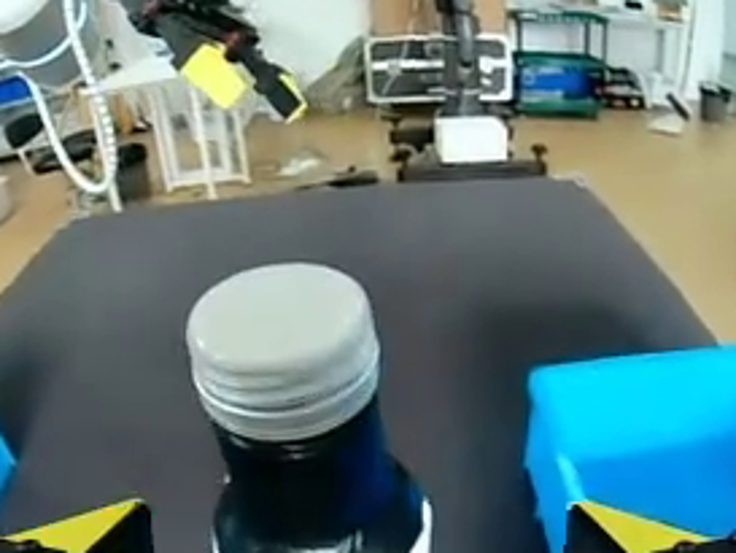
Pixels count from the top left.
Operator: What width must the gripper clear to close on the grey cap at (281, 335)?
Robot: Approximately 1.5 inches
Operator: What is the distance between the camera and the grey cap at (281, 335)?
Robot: Approximately 4.4 inches
